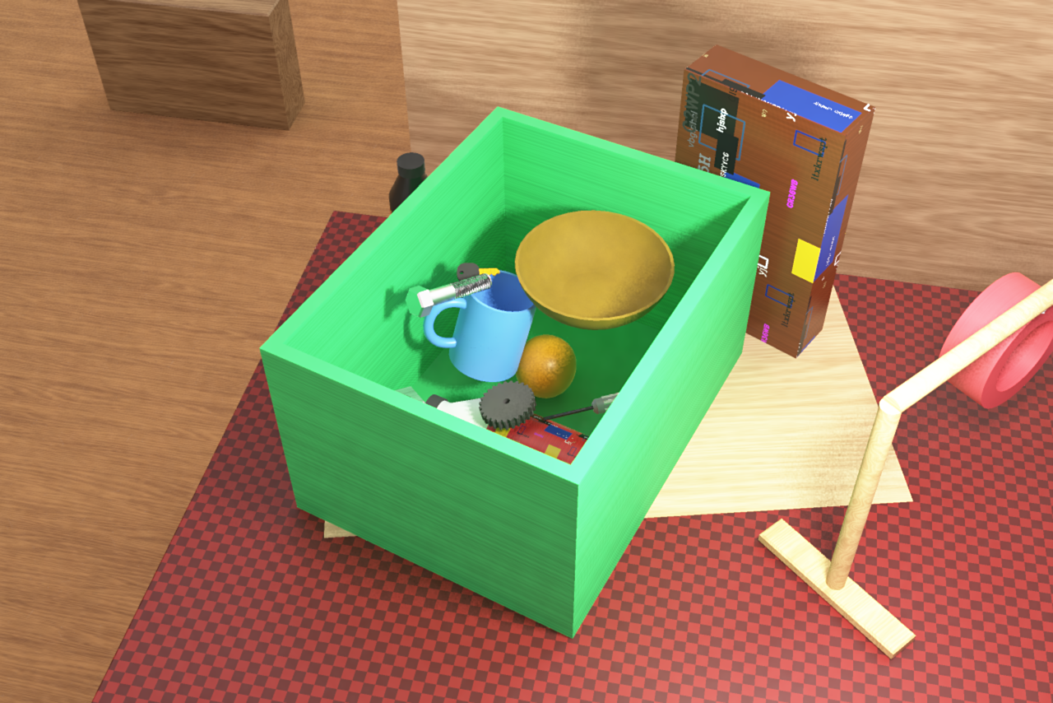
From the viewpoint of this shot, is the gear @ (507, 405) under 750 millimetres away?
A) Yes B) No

B)

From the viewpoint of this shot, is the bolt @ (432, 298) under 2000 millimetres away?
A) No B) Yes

B)

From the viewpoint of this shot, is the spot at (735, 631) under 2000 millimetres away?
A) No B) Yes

B)

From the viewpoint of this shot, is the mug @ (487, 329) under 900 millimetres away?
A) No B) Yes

A)

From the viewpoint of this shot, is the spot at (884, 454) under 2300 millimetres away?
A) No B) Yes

B)

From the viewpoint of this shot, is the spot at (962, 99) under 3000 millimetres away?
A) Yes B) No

A)

